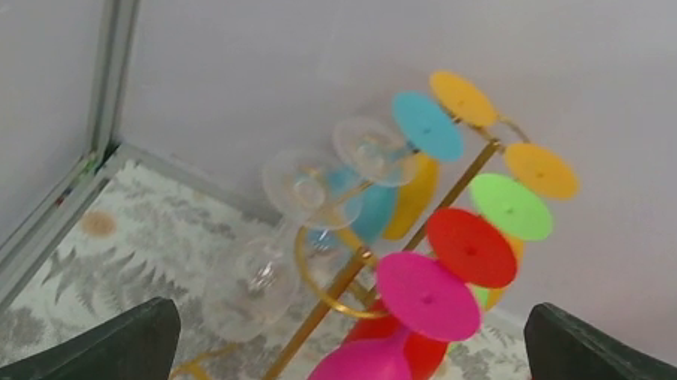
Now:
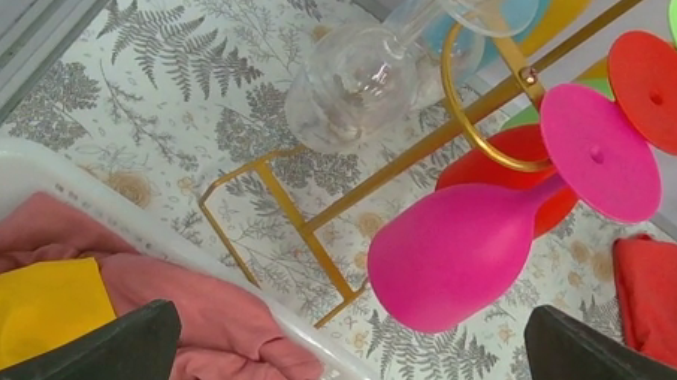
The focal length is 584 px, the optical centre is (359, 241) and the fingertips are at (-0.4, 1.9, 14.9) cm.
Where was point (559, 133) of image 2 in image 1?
[393, 287]
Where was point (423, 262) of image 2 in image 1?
out of view
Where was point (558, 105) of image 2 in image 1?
[390, 268]
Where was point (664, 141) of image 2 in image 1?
[480, 280]
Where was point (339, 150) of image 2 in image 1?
[255, 338]
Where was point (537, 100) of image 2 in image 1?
[374, 268]
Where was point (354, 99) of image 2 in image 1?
[259, 295]
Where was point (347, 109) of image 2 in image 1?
[251, 304]
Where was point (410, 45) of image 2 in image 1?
[285, 246]
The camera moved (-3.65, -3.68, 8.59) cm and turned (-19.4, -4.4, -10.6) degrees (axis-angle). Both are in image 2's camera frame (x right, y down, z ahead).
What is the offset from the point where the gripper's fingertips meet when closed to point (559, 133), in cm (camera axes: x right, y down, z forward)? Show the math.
In image 1: (393, 287)
Lens distortion: small
With the camera's turn undone = (393, 287) rotated by (19.4, 4.4, 10.6) degrees = (450, 96)
Shift in x = 450 − 559 = -109 px
Pixels from centre = 450 − 359 = 91 px
Depth = (focal length × move right − pixels from centre × move ahead) / shift = (584 × (-3.65) − 91 × 8.59) / (-109) = (-2131.6 − 781.69) / (-109) = -2913.29 / (-109) = 26.7 cm
Right of the camera = (x − centre x) × depth / focal length = (559 − 359) × 26.7 / 584 = 9.1 cm
Down from the camera = (y − centre y) × depth / focal length = (133 − 241) × 26.7 / 584 = -4.9 cm
Offset = (right, down, depth) − fingertips = (9.1, -4.9, 26.7) − (-0.4, 1.9, 14.9) = (9.5, -6.8, 11.8) cm
Between the fingers? no
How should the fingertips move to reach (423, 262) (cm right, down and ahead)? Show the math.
In image 1: out of view, so can't triangulate
Depth ≈ 34.1 cm
Right of the camera = (x − centre x) × depth / focal length = (423 − 359) × 34.1 / 584 = 3.7 cm
Down from the camera = (y − centre y) × depth / focal length = (262 − 241) × 34.1 / 584 = 1.2 cm
Offset = (right, down, depth) − fingertips = (3.7, 1.2, 34.1) − (-0.4, 1.9, 14.9) = (4.1, -0.7, 19.2) cm
Between the fingers? no
